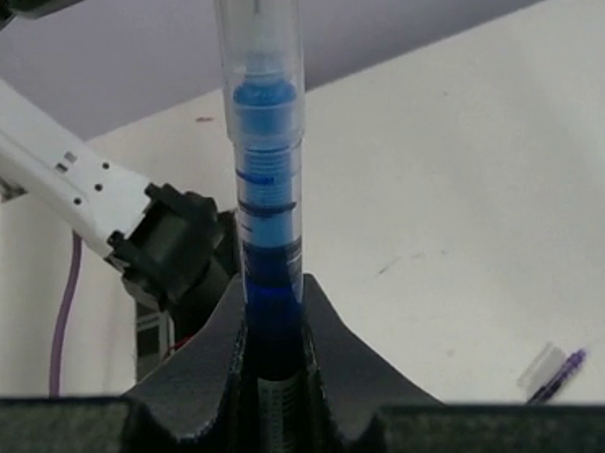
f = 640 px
What distance is the spot at pixel x=517, y=204 from the camera at (cm)? Use a full sentence. Relative to the camera, the spot at pixel x=517, y=204 sits at a depth of 56.2 cm.
Tell me if the spot at pixel x=136, y=82 is farther away than the spot at pixel x=455, y=295. Yes.
How far away from the viewer does the spot at pixel x=165, y=171 sit (cm)? Use a full sentence. Looking through the camera, the spot at pixel x=165, y=171 is about 72.6 cm away.
Say the depth of the spot at pixel x=222, y=162. In cm, please. Use a full sentence. The distance between the lens and the spot at pixel x=222, y=162 is 70.7 cm.
Along the viewing direction, how far away is the spot at pixel x=574, y=106 (cm)? Use a full sentence. Relative to the camera, the spot at pixel x=574, y=106 sits at a depth of 60.0 cm.
how far away is the spot at pixel x=154, y=272 from the camera in this shot
In cm, please. Use a full sentence. The estimated depth of the spot at pixel x=154, y=272 from the camera is 47.8 cm.
Please give distance of the spot at pixel x=517, y=204 from the spot at pixel x=574, y=106. In cm, please. Use a full sentence. The spot at pixel x=517, y=204 and the spot at pixel x=574, y=106 sit about 12.1 cm from each other.
Distance from the spot at pixel x=455, y=295 to the spot at pixel x=136, y=82 (cm)? Use a full sentence. The 3D distance between the spot at pixel x=136, y=82 and the spot at pixel x=455, y=295 comes to 45.0 cm.
